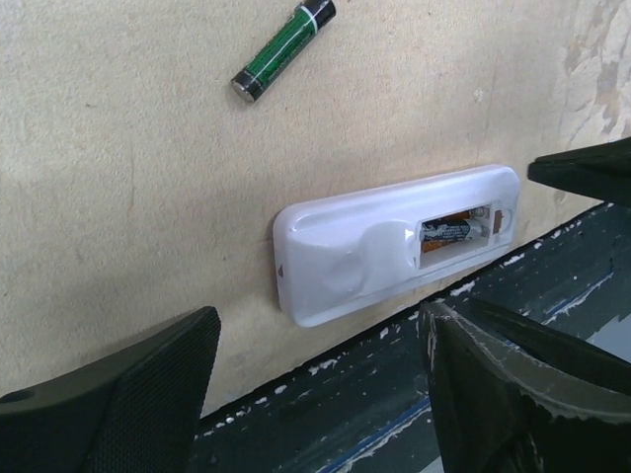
If I'm looking through this camera, how far away is the spot at (171, 428)? Round it. -> 4 in
Which one is closer up, the spot at (476, 424) or the spot at (510, 304)? -> the spot at (476, 424)
How far does the camera sit from the spot at (202, 312)? Round it. -> 5 in
Give me the depth of the spot at (66, 288). Round it. -> 5 in
How much distance separates the camera from the spot at (127, 156)? Round it. -> 5 in
